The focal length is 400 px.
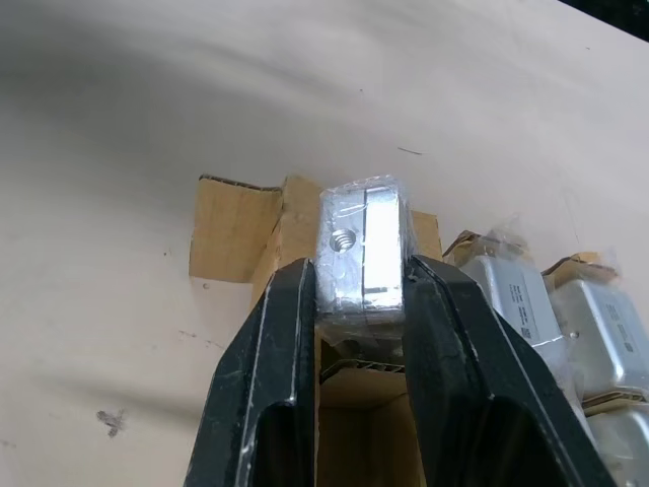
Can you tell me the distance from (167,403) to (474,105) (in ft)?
0.83

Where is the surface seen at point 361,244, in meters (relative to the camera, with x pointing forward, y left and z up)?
(0.092, -0.010, 0.000)

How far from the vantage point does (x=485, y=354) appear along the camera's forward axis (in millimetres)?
61

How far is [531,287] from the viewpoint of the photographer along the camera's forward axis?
12.8cm

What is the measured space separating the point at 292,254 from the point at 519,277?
2.95 inches

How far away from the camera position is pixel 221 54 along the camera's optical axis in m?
0.21

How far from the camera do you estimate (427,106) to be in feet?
0.81

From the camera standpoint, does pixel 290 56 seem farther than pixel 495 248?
Yes

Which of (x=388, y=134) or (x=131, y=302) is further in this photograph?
(x=388, y=134)

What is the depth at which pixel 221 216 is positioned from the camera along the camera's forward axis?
11.6cm

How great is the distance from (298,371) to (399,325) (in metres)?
0.03

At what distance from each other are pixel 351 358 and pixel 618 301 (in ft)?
0.34

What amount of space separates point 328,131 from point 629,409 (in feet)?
0.53

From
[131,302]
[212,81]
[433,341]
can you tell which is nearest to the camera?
[433,341]

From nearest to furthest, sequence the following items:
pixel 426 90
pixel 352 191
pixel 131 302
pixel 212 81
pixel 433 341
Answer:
1. pixel 433 341
2. pixel 352 191
3. pixel 131 302
4. pixel 212 81
5. pixel 426 90

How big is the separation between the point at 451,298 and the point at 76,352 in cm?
10.3

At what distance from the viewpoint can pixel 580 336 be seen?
0.436ft

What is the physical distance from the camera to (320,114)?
0.21 m

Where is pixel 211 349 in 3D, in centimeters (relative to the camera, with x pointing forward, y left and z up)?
(12.5, 3.4, -3.3)

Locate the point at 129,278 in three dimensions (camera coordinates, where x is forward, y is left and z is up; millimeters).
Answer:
(130, 62, -11)

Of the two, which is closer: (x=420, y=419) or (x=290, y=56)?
(x=420, y=419)

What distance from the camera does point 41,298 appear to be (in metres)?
0.12

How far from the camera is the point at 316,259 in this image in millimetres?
95
